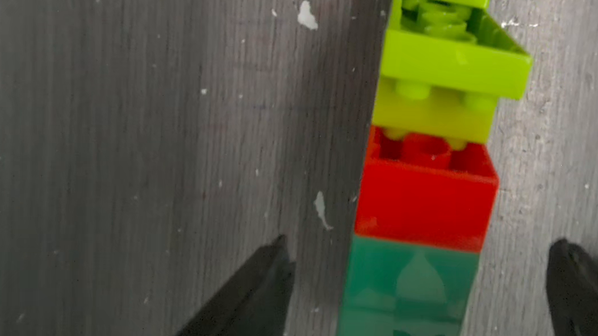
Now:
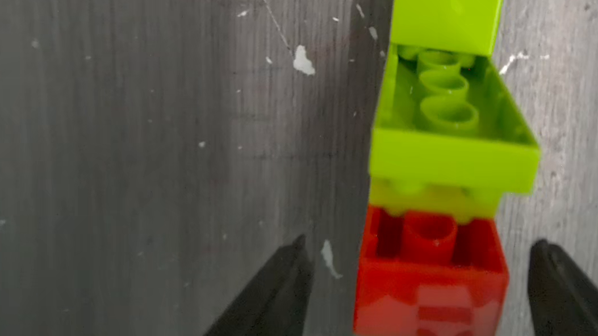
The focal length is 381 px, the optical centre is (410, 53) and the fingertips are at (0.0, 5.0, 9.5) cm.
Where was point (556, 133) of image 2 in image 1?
[542, 97]
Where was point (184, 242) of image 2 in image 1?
[180, 187]
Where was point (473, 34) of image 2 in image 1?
out of view
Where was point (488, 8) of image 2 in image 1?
out of view
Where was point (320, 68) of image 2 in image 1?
[322, 24]
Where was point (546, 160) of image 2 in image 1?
[530, 121]
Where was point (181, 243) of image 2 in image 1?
[177, 188]
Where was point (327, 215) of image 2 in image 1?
[322, 167]
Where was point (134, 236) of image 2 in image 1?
[131, 179]
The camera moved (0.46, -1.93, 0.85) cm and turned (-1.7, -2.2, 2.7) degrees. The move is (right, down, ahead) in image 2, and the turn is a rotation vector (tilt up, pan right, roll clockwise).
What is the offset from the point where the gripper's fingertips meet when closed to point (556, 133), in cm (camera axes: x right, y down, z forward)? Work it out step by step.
Match in image 1: (542, 97)
Lens distortion: small
With the camera's turn undone = (542, 97) rotated by (1.7, 2.2, -2.7) degrees = (560, 79)
Parallax in y = 79 - 133 = -54 px
Pixels from centre = 79 - 53 = 26 px
Depth = (focal length · move down - pixels from centre · move ahead) / parallax = (381 · (-1.93) - 26 · 0.85) / (-54) = (-735.33 - 22.1) / (-54) = -757.43 / (-54) = 14.0 cm
Right of the camera ≈ 5.4 cm
Down from the camera ≈ 2.7 cm
Offset = (right, down, depth) - fingertips = (5.4, 2.7, 14.0) - (0.0, 5.0, 9.5) = (5.4, -2.3, 4.5) cm
Between the fingers? no
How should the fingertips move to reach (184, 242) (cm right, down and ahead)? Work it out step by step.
Match in image 1: (180, 187)
Lens distortion: small
With the camera's turn undone = (180, 187) rotated by (1.7, 2.2, -2.7) degrees = (208, 182)
Parallax in y = 182 - 242 = -60 px
Pixels from centre = 182 - 53 = 129 px
Depth = (focal length · move down - pixels from centre · move ahead) / parallax = (381 · (-1.93) - 129 · 0.85) / (-60) = (-735.33 - 109.65) / (-60) = -844.98 / (-60) = 14.1 cm
Right of the camera ≈ -8.4 cm
Down from the camera ≈ 6.6 cm
Offset = (right, down, depth) - fingertips = (-8.4, 6.6, 14.1) - (0.0, 5.0, 9.5) = (-8.4, 1.6, 4.6) cm
Between the fingers? no
